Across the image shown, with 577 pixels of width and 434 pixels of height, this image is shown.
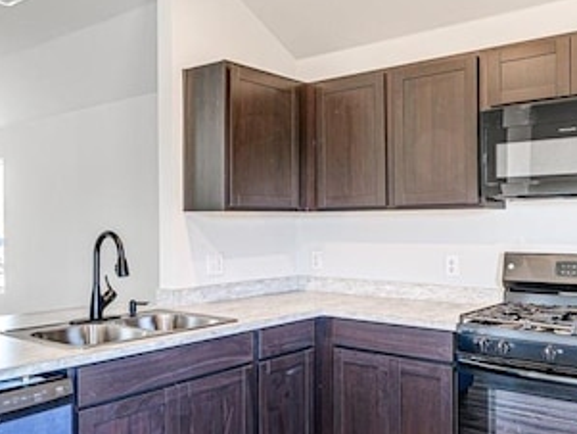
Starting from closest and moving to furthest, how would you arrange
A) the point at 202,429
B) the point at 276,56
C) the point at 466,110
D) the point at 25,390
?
the point at 25,390
the point at 202,429
the point at 466,110
the point at 276,56

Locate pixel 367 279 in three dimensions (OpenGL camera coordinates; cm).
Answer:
(47, -38, -383)

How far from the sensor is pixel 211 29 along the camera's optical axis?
3570mm

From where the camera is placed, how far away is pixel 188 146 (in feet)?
10.9

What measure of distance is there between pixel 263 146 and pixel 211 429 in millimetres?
1498

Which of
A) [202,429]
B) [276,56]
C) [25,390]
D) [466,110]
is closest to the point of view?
[25,390]

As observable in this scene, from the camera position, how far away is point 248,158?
3.31 m

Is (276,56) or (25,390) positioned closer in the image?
(25,390)

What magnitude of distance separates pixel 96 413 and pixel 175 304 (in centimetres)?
117

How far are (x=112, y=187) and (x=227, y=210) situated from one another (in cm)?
239

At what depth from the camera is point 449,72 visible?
10.5 feet

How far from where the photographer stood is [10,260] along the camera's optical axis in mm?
6353

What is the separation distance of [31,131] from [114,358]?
177 inches

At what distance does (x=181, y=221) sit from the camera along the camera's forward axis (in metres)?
3.35

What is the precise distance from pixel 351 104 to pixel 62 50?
8.10 feet

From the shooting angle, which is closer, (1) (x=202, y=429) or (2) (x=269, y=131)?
(1) (x=202, y=429)

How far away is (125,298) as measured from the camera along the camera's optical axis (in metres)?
5.08

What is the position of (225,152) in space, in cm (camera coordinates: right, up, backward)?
(-32, 31, -318)

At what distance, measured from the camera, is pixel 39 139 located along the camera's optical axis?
19.7 feet

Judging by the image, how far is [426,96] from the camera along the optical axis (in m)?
3.26

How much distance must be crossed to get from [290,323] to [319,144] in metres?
1.12

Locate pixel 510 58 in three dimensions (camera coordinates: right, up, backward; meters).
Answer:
(1.02, 0.72, -3.03)

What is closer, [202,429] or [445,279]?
[202,429]
